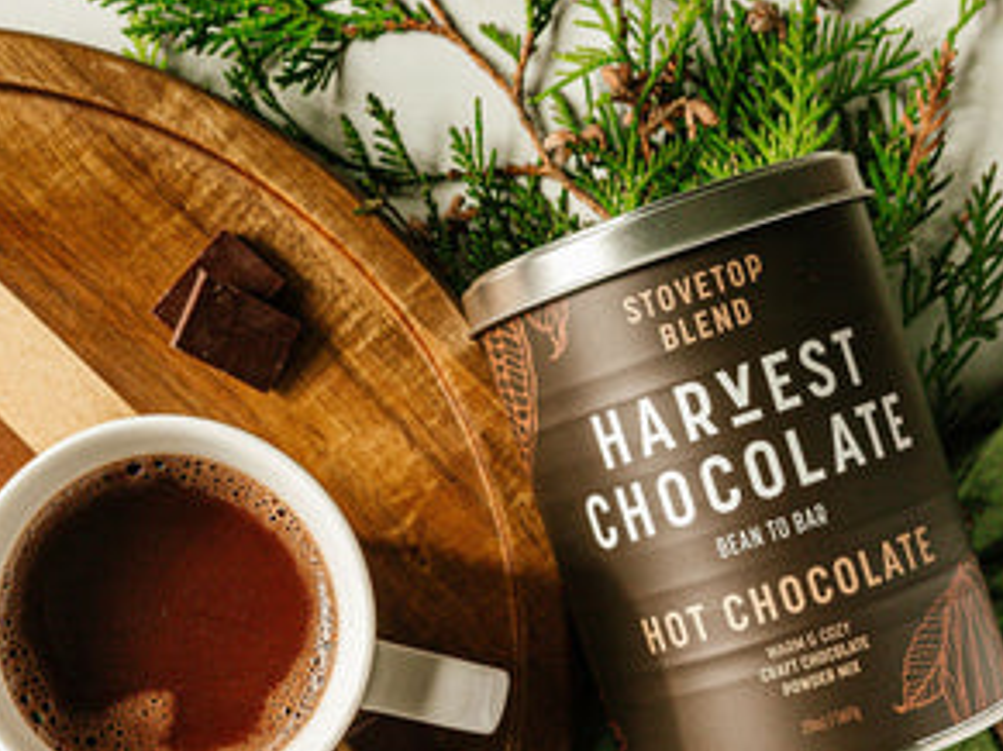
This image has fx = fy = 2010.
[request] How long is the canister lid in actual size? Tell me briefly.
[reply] It's 8.2 cm long.
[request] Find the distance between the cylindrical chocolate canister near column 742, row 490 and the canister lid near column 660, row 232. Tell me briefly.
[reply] They're about 5.4 cm apart.
